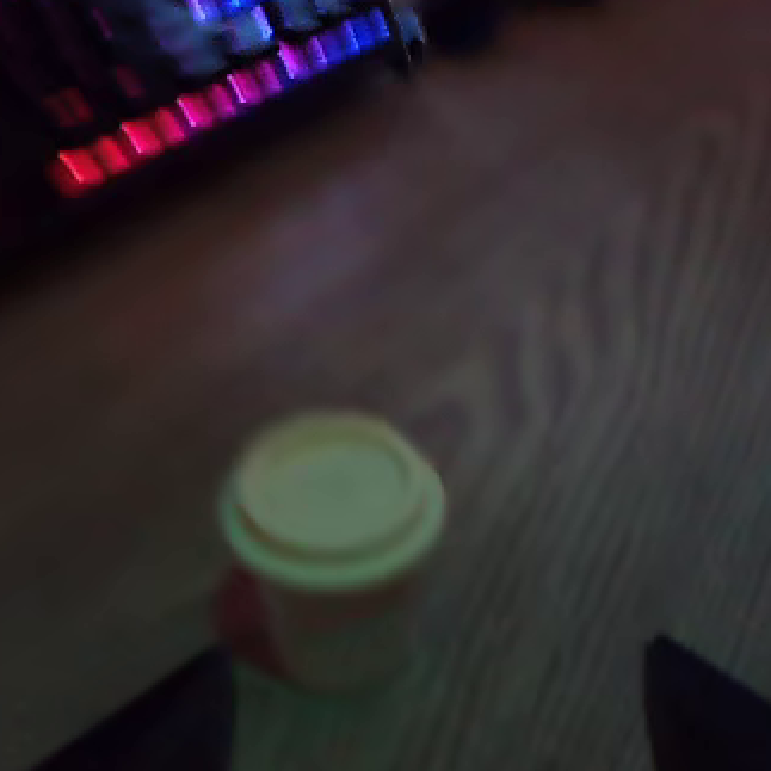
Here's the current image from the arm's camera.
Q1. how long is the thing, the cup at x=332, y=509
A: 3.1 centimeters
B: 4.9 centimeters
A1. B

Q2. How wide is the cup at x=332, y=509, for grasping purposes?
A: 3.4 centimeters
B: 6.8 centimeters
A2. A

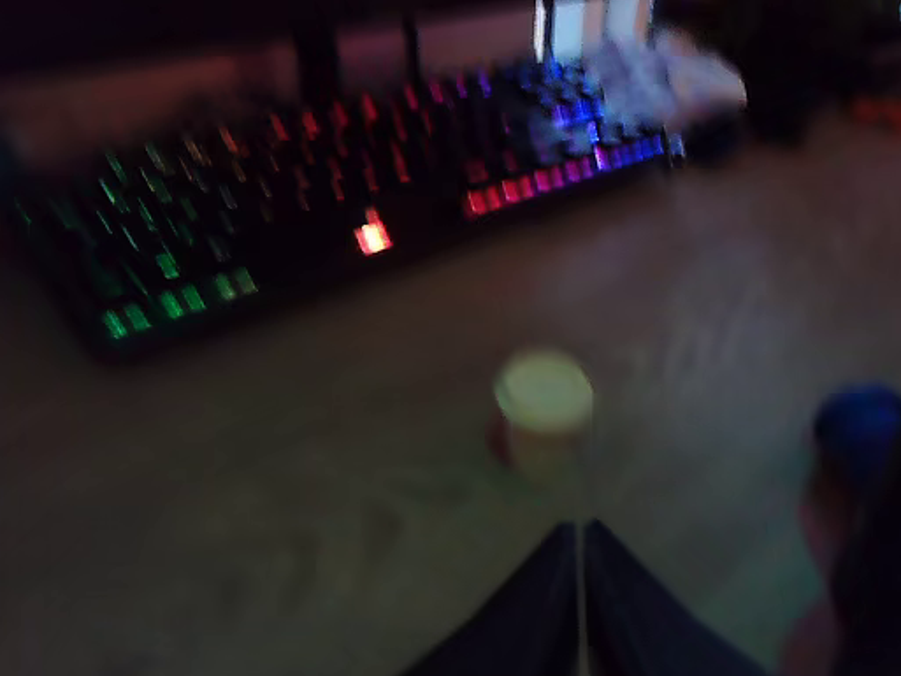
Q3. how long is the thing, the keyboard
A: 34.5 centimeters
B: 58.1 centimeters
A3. A

